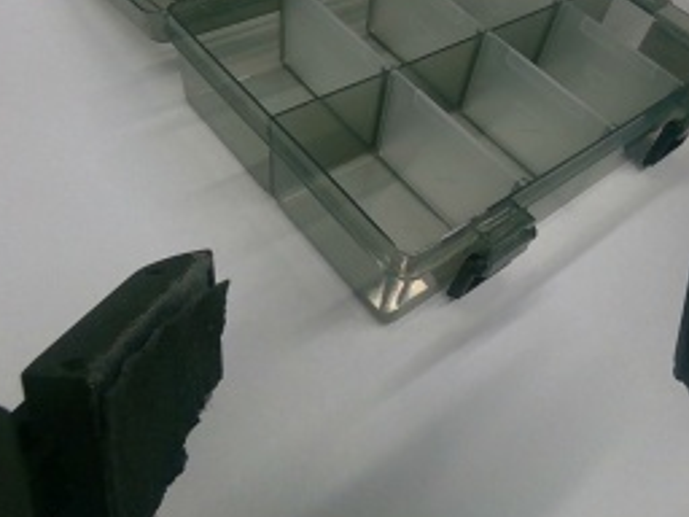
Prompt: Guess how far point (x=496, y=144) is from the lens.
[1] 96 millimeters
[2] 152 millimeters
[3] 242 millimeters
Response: 3

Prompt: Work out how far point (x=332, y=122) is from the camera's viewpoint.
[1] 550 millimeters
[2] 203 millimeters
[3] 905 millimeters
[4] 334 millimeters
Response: 2

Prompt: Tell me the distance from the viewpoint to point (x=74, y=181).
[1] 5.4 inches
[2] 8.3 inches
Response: 2

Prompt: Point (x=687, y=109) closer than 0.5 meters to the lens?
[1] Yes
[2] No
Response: 1

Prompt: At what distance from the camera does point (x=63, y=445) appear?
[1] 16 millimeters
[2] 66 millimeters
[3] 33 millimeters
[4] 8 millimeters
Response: 2

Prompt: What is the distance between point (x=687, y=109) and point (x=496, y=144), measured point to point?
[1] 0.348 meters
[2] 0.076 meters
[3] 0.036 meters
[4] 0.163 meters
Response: 2

